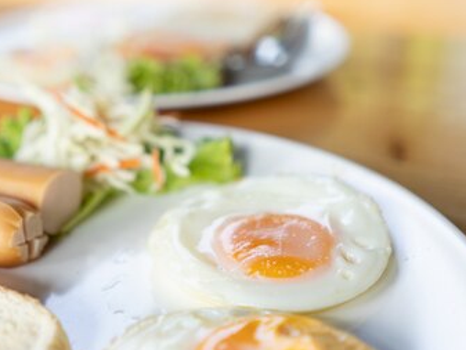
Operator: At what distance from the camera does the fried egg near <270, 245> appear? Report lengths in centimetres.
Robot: 34.0
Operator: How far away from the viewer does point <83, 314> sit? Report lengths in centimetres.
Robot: 33.0
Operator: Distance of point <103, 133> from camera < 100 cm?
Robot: Yes
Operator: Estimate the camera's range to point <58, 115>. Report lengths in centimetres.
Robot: 40.8
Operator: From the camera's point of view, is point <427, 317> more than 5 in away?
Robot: Yes
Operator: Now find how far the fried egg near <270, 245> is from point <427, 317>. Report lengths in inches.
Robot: 2.3
